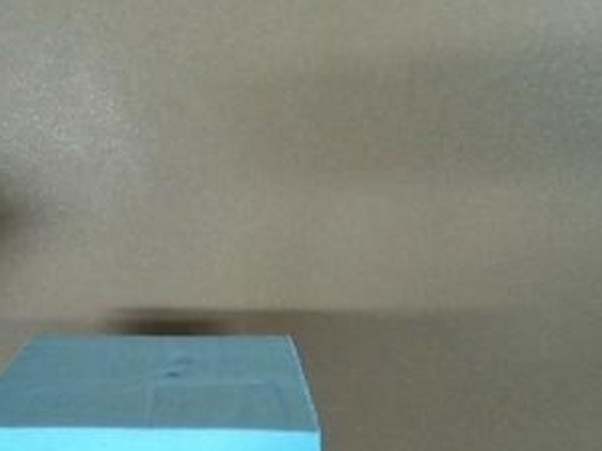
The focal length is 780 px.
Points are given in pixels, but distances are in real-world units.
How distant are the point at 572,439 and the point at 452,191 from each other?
0.07m

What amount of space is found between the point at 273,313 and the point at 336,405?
31mm

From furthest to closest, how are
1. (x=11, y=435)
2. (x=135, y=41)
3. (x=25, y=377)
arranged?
(x=135, y=41) > (x=25, y=377) > (x=11, y=435)

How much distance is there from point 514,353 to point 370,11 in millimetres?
96

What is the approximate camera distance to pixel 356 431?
0.21 metres

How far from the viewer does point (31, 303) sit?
0.679 feet

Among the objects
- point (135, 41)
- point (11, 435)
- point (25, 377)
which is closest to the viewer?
point (11, 435)

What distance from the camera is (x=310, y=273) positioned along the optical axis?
208 millimetres

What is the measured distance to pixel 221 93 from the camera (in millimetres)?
201

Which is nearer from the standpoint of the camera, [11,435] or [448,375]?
[11,435]

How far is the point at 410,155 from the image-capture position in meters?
0.20

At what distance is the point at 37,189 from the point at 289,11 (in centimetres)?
8.1

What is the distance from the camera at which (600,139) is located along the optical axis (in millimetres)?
206

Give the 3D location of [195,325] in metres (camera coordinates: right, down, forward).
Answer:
(-0.029, 0.027, 0.209)

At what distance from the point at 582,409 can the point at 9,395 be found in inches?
5.94

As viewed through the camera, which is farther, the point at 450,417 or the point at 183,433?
the point at 450,417

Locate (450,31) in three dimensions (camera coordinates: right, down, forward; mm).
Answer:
(36, -48, 201)

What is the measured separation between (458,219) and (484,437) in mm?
60

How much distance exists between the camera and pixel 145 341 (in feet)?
0.56

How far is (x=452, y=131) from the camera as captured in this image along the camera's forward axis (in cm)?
20.4

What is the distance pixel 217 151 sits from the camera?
20.3cm

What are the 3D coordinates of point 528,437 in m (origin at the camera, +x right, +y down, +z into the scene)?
(0.060, 0.057, 0.215)

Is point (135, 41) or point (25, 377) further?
point (135, 41)
